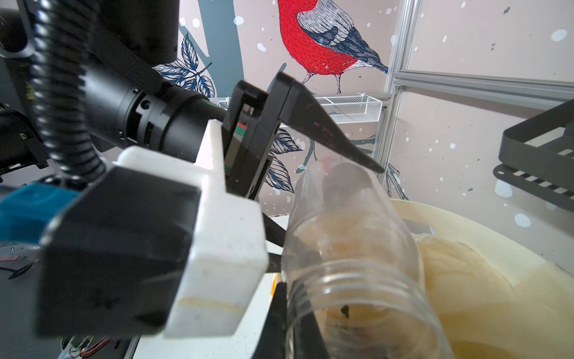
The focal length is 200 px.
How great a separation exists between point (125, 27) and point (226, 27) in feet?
1.639

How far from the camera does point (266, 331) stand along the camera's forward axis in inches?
2.61

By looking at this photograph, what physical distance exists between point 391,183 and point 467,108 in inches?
12.71

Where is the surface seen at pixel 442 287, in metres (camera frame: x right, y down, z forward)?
(0.207, 0.137, 0.269)

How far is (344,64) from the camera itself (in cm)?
60.1

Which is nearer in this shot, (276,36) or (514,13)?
(514,13)

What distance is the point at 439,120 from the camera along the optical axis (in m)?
0.527

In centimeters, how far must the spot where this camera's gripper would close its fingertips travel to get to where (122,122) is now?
14.2

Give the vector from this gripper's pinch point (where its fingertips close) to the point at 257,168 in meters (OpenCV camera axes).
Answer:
(-0.019, -0.055, 0.026)

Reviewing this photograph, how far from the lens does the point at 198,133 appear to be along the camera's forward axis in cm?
12.8

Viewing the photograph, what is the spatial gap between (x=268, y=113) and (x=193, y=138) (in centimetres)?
5.3

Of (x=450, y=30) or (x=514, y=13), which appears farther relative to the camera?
(x=450, y=30)

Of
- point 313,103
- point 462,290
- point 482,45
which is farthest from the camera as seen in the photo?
point 482,45

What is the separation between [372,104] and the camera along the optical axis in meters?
0.587

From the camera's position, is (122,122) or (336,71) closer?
(122,122)

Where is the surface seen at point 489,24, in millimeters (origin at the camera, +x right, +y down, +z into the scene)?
(400, -283, 399)

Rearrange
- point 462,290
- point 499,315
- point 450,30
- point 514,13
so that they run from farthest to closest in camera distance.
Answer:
point 450,30 → point 514,13 → point 462,290 → point 499,315

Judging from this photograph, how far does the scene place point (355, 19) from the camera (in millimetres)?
552

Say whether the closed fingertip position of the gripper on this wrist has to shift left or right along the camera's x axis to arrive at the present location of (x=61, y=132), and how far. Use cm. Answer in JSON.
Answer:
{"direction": "left", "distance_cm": 6.9}

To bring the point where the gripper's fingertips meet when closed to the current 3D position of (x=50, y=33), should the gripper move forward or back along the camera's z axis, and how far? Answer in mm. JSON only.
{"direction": "back", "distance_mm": 43}

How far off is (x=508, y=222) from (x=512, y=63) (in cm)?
28.4

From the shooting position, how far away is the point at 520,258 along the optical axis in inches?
8.06

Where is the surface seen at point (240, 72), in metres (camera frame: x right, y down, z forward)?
(-0.134, -0.274, 0.565)

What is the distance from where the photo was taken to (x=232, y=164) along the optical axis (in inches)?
4.81

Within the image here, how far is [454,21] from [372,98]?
223 millimetres

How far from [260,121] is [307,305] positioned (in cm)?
8.6

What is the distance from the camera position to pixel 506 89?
0.346 metres
